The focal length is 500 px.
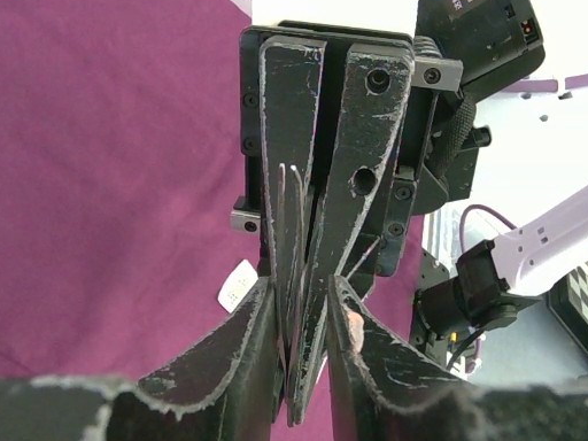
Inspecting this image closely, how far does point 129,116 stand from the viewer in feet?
1.577

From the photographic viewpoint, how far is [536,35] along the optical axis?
22.6 cm

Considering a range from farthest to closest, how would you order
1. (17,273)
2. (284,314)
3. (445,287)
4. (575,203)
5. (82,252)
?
(445,287)
(575,203)
(82,252)
(17,273)
(284,314)

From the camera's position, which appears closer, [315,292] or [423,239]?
[315,292]

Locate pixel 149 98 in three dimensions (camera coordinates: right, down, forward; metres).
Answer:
(-0.146, -0.124, 0.507)

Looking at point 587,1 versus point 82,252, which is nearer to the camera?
point 82,252

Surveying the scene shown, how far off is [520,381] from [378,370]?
2.418ft

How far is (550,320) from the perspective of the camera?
857 millimetres

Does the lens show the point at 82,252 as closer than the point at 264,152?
No

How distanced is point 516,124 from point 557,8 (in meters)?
0.445

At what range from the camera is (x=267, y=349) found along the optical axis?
0.090 meters

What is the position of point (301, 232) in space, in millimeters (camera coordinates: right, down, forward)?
(3, 4, 163)

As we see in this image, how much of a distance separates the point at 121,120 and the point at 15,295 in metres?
0.196

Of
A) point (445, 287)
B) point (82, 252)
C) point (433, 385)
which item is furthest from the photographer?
point (445, 287)

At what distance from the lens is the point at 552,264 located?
472 mm

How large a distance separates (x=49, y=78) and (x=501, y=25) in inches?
15.03

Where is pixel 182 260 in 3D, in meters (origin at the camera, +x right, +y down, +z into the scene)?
(-0.099, 0.035, 0.445)

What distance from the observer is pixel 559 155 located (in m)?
0.315

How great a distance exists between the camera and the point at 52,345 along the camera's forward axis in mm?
346

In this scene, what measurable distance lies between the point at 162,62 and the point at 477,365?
0.545m

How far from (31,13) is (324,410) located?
461 mm

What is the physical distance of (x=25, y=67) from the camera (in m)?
0.432

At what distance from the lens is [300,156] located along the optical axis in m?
0.166
